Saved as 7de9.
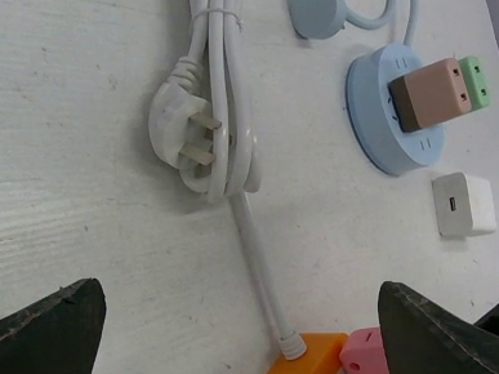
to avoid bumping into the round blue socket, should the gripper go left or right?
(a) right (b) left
(b) left

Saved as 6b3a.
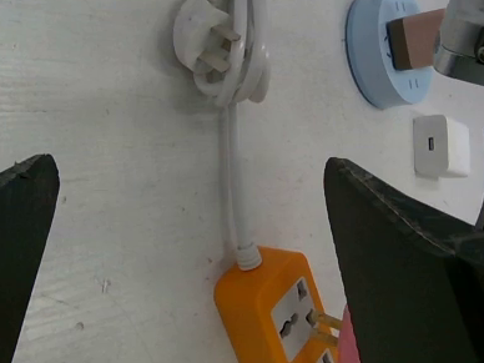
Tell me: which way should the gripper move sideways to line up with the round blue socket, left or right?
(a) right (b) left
(a) right

